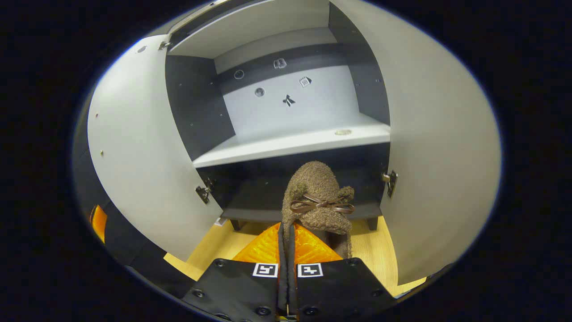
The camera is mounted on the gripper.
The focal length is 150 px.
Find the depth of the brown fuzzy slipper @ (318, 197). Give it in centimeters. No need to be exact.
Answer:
14
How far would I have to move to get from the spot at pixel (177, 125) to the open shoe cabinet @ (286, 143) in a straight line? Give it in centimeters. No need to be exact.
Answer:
31
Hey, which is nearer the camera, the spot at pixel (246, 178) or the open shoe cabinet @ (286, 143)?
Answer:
open shoe cabinet @ (286, 143)
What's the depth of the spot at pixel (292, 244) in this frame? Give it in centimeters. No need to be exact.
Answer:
9
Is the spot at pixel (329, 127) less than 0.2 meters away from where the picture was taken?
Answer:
nope
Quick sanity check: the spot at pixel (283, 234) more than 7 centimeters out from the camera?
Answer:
yep
